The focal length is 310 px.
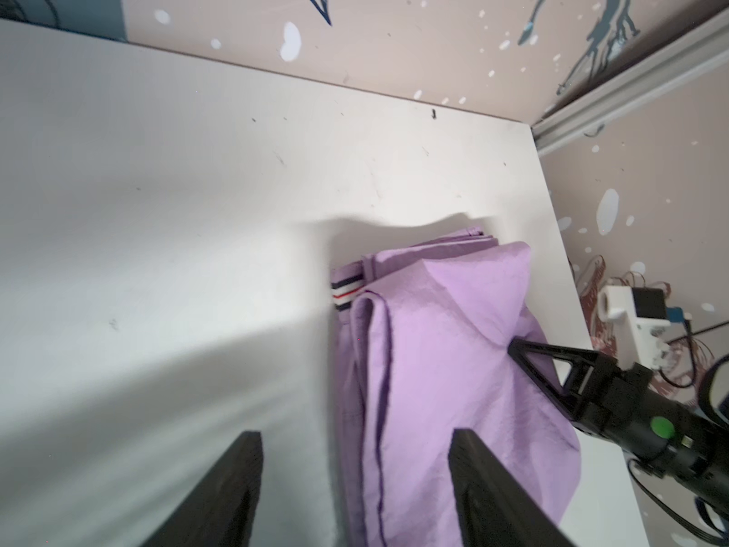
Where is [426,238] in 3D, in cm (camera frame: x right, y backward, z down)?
(6.3, -31.7, -3.5)

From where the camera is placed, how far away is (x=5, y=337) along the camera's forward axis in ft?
0.48

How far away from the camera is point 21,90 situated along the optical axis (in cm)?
16.7

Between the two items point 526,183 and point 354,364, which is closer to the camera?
point 354,364

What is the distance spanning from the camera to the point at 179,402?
18.0cm

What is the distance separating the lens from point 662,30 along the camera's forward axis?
404 mm

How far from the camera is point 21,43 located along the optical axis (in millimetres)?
170

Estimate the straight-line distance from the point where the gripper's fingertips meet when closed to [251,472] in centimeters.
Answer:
3.2

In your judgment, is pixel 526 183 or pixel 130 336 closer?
pixel 130 336

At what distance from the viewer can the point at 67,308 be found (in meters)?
0.16

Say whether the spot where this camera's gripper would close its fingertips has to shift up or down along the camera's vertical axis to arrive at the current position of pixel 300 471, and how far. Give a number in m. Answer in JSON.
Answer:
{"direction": "down", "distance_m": 0.077}

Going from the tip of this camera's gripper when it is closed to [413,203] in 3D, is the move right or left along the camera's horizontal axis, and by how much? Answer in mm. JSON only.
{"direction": "right", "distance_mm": 52}

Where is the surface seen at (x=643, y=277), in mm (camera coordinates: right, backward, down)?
(417, -465, 6)

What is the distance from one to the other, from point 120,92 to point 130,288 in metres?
0.12

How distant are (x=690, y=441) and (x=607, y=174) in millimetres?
378

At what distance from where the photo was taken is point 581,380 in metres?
0.28

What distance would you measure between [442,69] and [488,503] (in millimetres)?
383

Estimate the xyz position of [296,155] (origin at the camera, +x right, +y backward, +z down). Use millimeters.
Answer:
(-57, -253, -92)

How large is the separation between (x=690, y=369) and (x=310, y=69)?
0.61m

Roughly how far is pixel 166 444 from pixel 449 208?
31.4 cm

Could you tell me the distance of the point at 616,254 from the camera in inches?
19.17

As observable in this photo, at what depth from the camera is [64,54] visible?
180 mm

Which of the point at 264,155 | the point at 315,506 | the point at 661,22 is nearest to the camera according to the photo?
the point at 315,506

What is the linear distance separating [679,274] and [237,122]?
1.914 ft

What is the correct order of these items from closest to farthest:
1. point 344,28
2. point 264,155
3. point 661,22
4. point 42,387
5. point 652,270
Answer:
point 42,387, point 264,155, point 344,28, point 661,22, point 652,270

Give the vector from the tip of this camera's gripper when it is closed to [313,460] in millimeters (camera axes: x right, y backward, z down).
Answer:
(-34, -119, 73)

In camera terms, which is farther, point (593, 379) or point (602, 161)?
point (602, 161)
